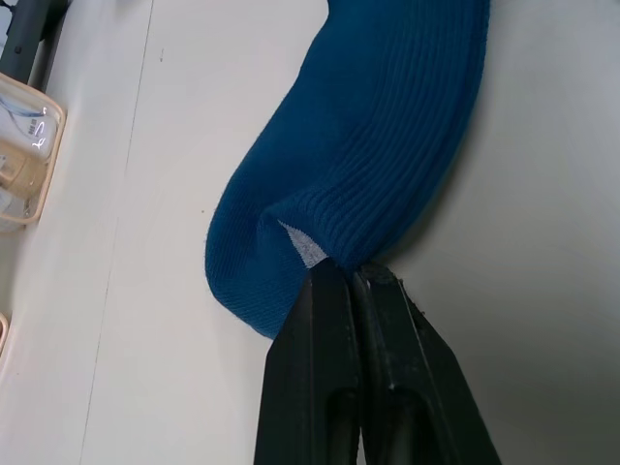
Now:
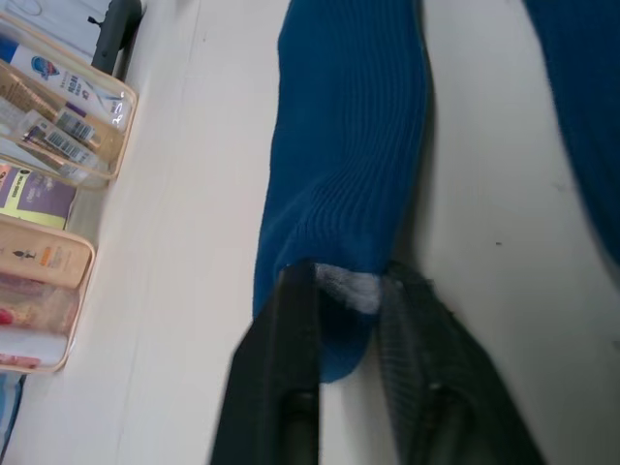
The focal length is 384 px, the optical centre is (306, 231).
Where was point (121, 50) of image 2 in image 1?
[42, 42]
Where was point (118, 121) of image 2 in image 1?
[39, 146]
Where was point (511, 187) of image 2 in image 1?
out of view
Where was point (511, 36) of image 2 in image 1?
out of view
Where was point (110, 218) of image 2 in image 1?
[30, 278]
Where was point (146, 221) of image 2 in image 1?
[84, 304]
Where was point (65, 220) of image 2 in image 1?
out of view
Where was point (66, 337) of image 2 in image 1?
out of view
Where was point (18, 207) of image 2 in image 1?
out of view
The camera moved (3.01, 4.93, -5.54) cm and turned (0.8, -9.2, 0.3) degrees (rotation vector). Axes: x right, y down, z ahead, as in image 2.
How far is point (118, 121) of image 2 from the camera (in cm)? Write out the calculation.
In image 1: (39, 146)
Lens distortion: small
With the camera's turn undone = (39, 146) rotated by (-0.8, 9.2, -0.3) degrees = (122, 160)
Disparity in y = 160 - 121 = 39 px
Pixels from centre = 160 - 231 = -71 px
Depth = (focal length * move down - pixels from centre * move ahead) / disparity = (384 * 4.93 - (-71) * (-5.54)) / 39 = (1893.12 - 393.34) / 39 = 1499.78 / 39 = 38.5 cm
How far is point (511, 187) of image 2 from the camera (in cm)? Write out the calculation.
In image 1: out of view, so can't triangulate
Depth by eye ≈ 8.6 cm
